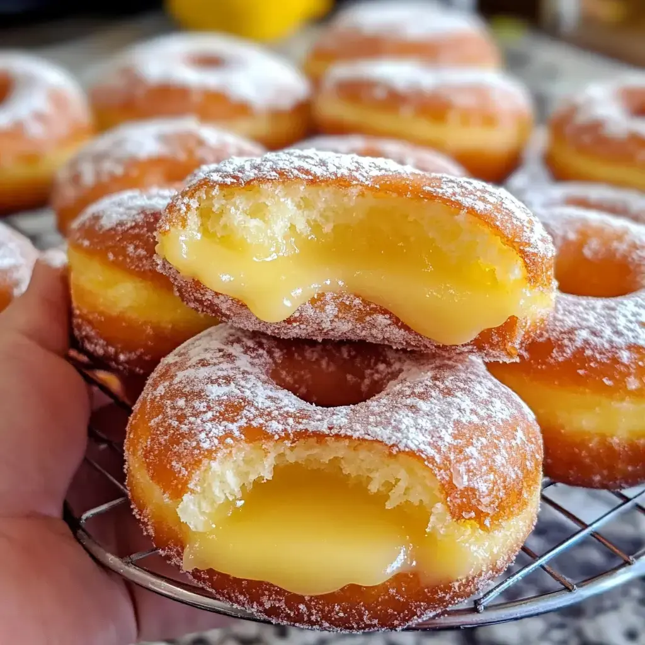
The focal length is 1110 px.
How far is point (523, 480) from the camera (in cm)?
24.4
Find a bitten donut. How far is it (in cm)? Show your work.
Pixel: (332, 477)
Opposite edges: (126, 451), (535, 502)
Size in the image = √((535 - 126)² + (502 - 451)²) = 412 px
True size ≈ 8.8 cm
Depth = focal length · true size / size in the image = 1110 · 8.8 / 412 = 23.7 cm
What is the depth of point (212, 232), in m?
0.26
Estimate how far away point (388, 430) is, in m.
0.23
